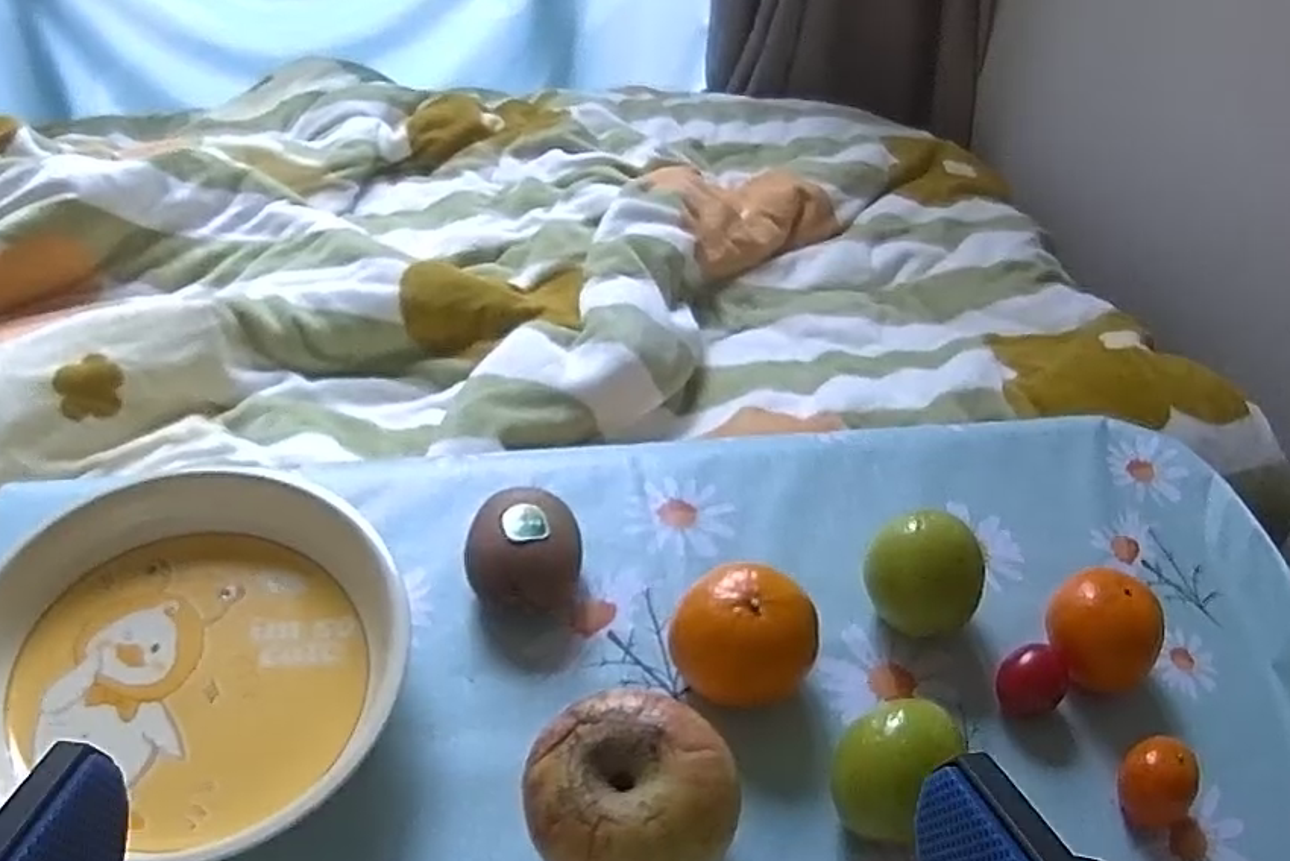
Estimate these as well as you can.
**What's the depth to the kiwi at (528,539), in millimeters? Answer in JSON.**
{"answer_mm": 388}

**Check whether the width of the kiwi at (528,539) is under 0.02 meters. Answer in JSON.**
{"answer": false}

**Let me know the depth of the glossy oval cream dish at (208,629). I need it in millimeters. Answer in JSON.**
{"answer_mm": 386}

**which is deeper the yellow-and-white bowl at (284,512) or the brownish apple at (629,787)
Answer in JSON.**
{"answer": "yellow-and-white bowl"}

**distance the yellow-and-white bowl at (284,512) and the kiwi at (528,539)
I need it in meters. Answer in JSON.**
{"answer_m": 0.114}

